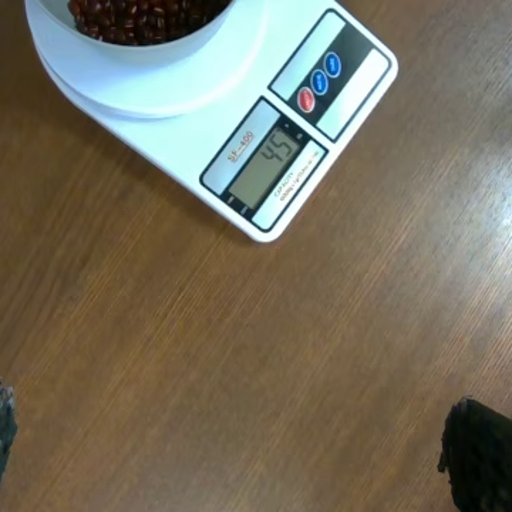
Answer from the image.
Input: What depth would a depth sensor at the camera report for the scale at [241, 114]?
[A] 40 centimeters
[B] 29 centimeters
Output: B
